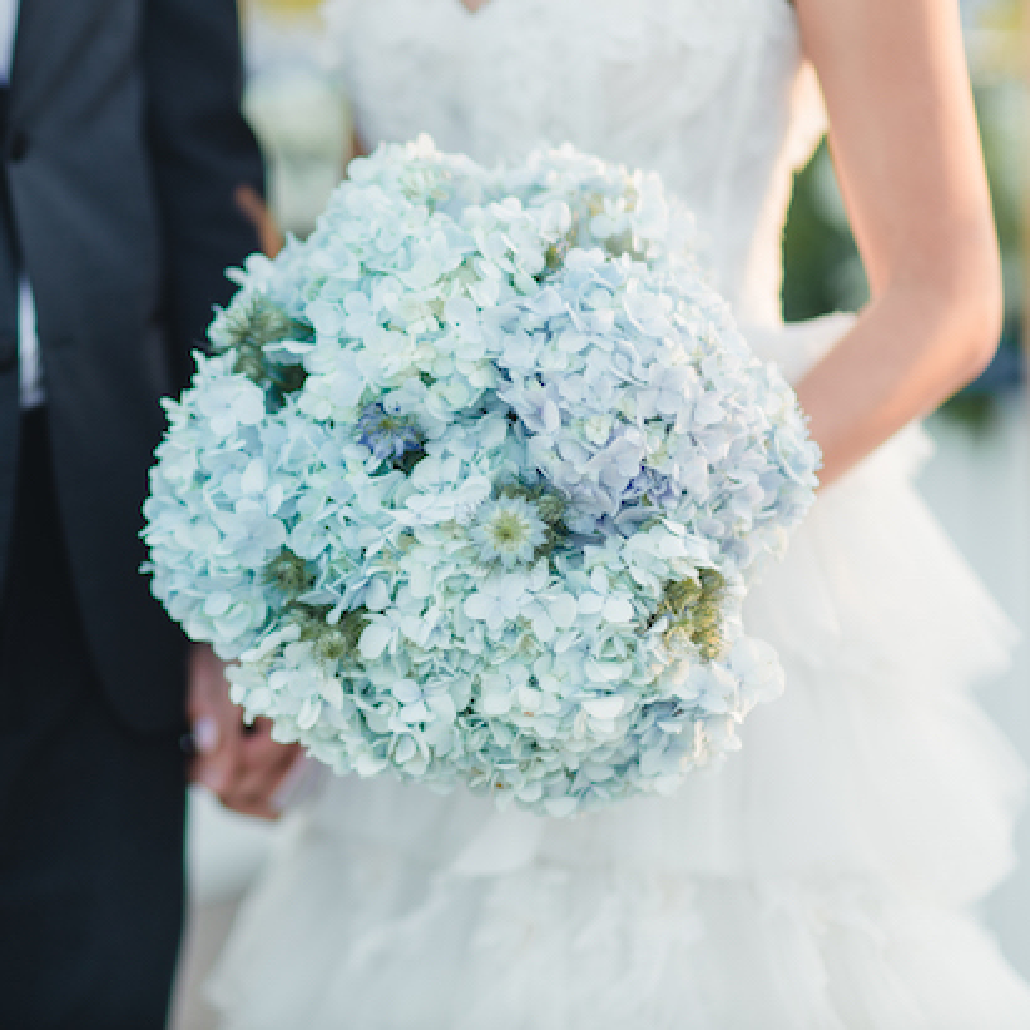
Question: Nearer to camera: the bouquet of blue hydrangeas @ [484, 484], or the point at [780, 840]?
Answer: The bouquet of blue hydrangeas @ [484, 484].

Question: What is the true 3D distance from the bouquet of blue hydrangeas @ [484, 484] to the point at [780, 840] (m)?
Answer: Approx. 0.371 m.

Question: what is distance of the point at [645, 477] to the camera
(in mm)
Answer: Approx. 969 mm.

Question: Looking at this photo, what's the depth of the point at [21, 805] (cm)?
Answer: Approx. 131.5 cm.

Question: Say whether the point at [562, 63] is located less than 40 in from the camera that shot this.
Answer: No.

